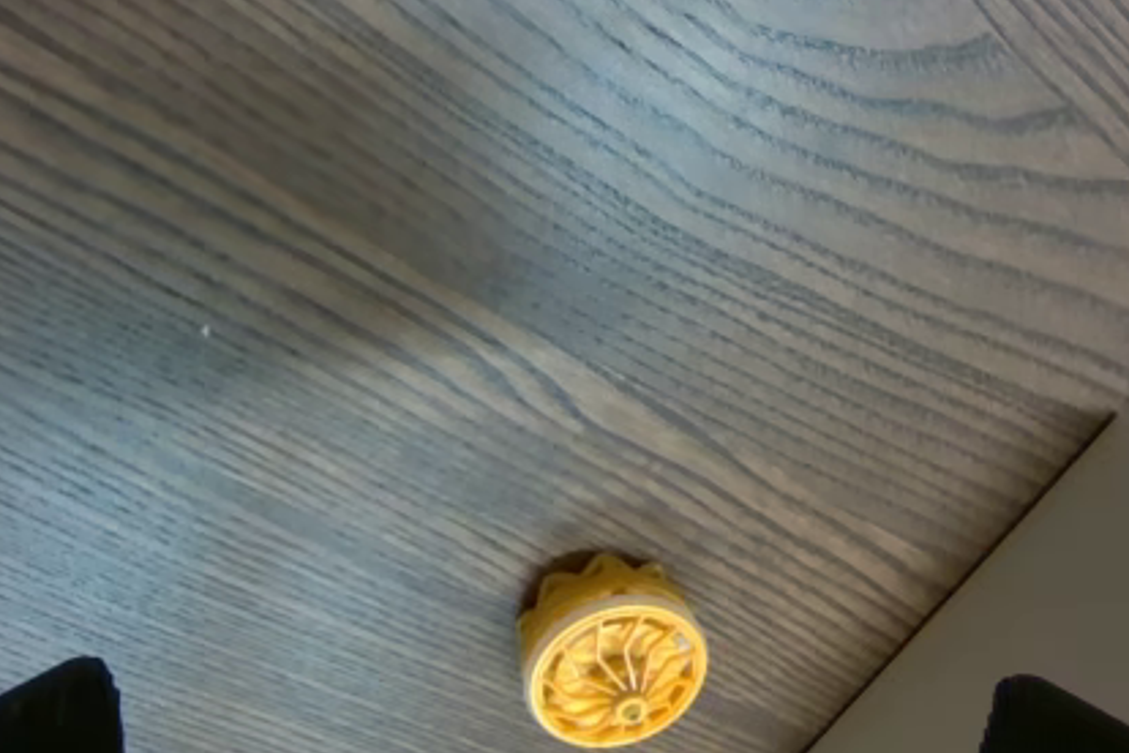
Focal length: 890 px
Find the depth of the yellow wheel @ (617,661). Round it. About 24 cm.
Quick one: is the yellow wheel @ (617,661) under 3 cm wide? No.
